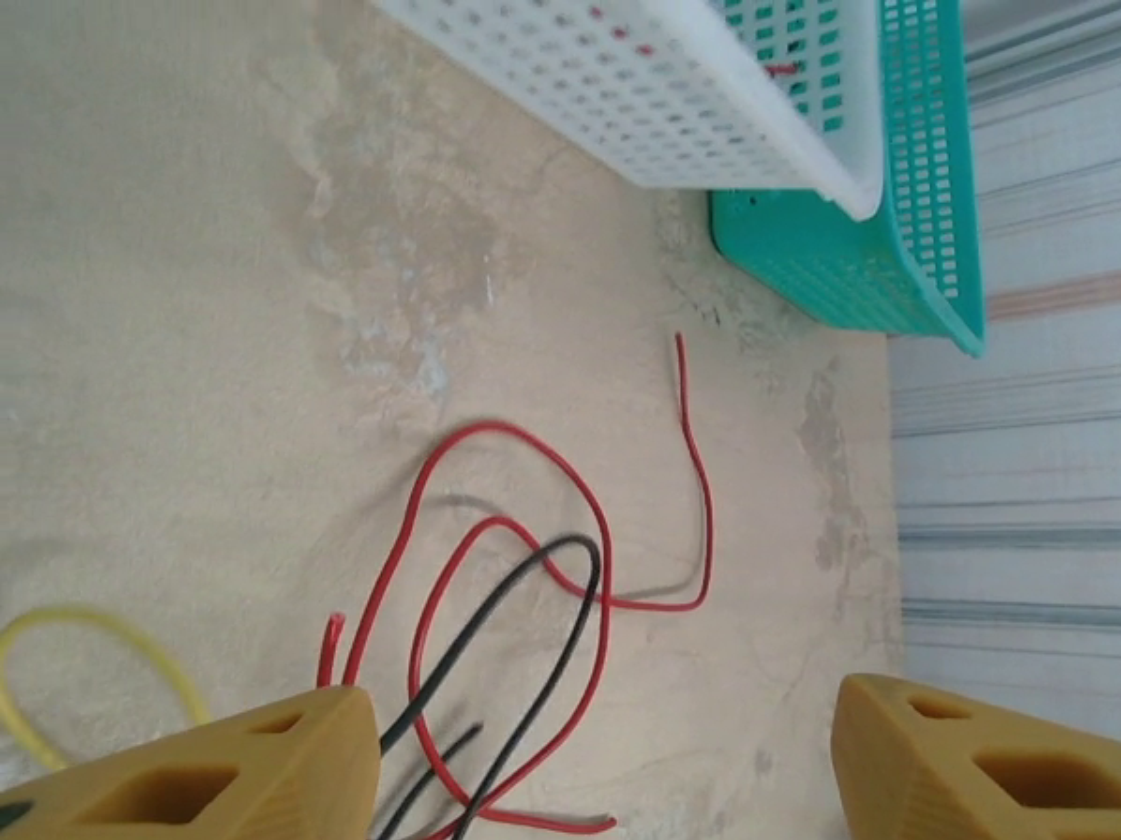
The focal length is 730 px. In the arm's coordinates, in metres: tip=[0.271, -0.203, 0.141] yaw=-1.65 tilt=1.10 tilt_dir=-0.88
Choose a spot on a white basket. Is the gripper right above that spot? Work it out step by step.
White basket: pixel (657, 85)
Where the gripper would land: (150, 661)
Offset right in the picture ≈ 0.093 m
Offset up in the picture ≈ 0.175 m
Picture right, in the arm's axes = (cos(yaw), sin(yaw)) = (cos(-1.65), sin(-1.65)) = (-0.079, -0.997)
Picture up, in the arm's axes = (-sin(yaw), cos(yaw)) = (0.997, -0.079)
Move = offset right × picture right + offset up × picture up = 0.093 × (-0.079, -0.997) + 0.175 × (0.997, -0.079) = (0.167, -0.107) m
Target = tip + move = (0.271, -0.203) + (0.167, -0.107) = (0.438, -0.310) m
Length of the move = √(0.167² + (-0.107)²) = 0.198 m
Lined up (within 0.02 m)? 0.198 ≥ 0.02, so no
